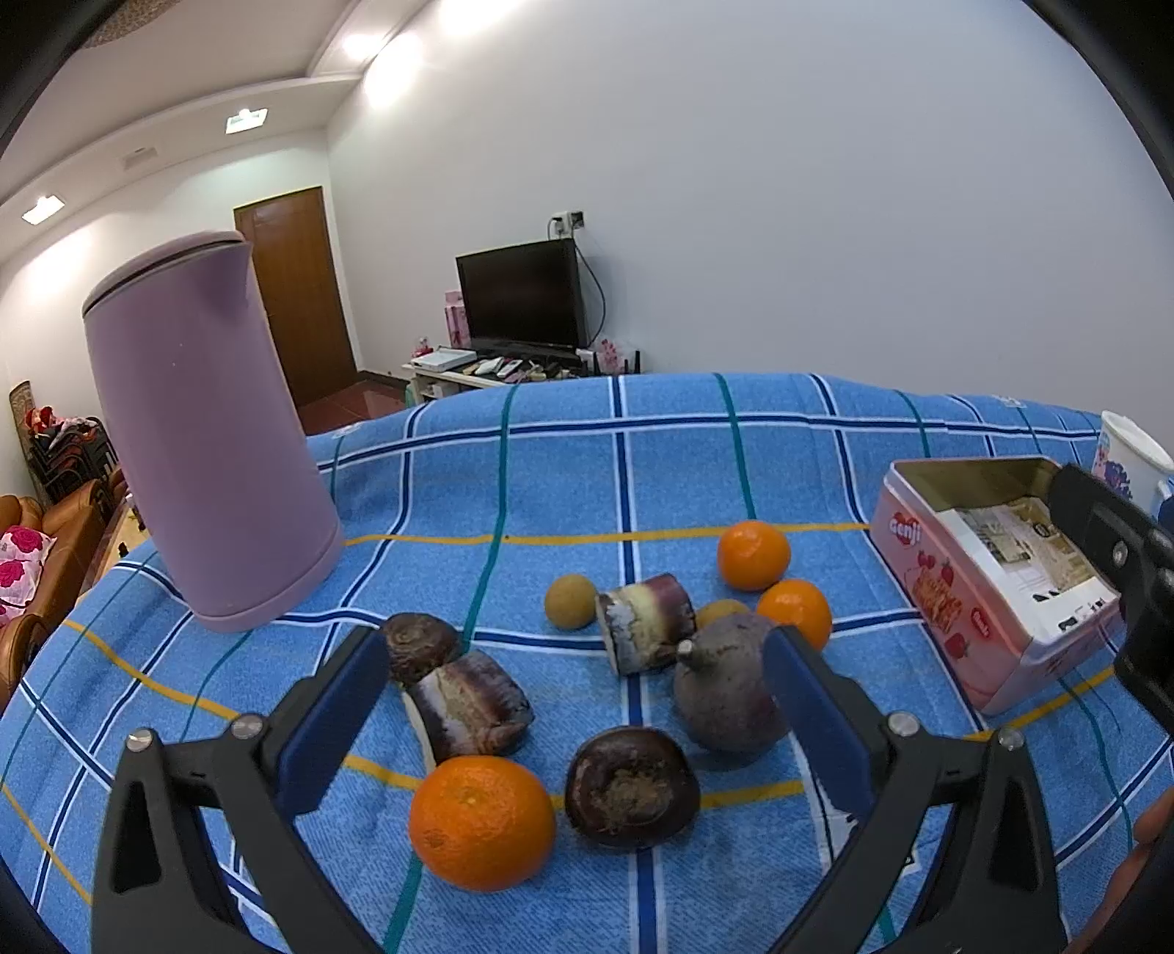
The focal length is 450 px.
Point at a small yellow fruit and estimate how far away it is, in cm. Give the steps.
Location: (571, 601)
Edge pixels: (568, 630), (572, 573)
Size in pixels = sqrt((572 - 568)^2 + (630 - 573)^2) = 57 px
Actual size ≈ 2.7 cm
Distance from the camera = focal length * actual size / size in pixels = 450 * 2.7 / 57 = 21.3 cm
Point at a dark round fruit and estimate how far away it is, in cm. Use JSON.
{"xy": [632, 787], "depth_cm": 11.6}
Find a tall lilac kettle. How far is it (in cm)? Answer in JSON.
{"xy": [198, 456], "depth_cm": 17.8}
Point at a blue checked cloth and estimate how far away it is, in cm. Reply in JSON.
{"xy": [557, 485], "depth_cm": 28.9}
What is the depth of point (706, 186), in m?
1.119
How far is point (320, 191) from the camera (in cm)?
297.6
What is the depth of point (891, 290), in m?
0.890
